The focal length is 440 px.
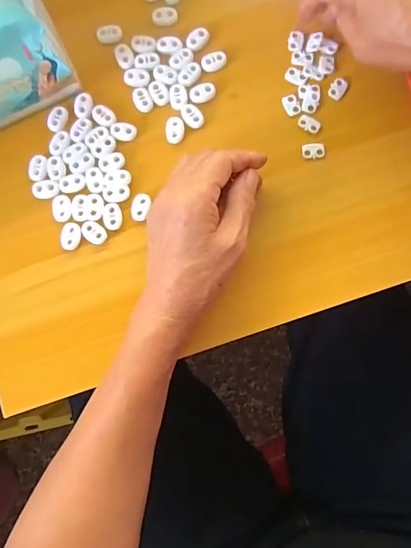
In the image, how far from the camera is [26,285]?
0.357 meters

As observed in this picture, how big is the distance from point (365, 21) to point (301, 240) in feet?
0.533

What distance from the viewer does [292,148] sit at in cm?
36.9

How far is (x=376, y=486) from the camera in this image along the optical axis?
444 millimetres

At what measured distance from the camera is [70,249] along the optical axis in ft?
1.192

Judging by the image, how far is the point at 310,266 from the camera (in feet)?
1.179

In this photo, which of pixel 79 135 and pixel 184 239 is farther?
pixel 79 135

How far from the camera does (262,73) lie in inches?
14.94

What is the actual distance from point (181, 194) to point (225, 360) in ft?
1.985

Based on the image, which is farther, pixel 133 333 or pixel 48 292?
pixel 48 292

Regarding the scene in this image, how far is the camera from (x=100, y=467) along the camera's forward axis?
0.925ft

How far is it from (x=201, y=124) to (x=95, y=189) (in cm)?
10.6

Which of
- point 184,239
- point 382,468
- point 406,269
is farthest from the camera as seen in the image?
point 382,468

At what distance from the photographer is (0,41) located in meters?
0.319

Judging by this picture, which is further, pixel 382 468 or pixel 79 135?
pixel 382 468

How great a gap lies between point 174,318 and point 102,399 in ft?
0.241

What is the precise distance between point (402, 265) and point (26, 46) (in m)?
0.338

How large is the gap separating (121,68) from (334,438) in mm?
427

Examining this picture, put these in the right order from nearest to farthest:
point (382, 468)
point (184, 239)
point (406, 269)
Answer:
point (184, 239)
point (406, 269)
point (382, 468)

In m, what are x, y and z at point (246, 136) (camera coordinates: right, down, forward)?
(0.035, -0.117, 0.372)

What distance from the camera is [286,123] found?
1.220 feet

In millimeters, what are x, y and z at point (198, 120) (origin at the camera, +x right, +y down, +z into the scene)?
(-6, -131, 372)

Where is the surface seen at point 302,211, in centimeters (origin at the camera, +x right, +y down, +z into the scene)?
(8.1, -5.2, 36.6)
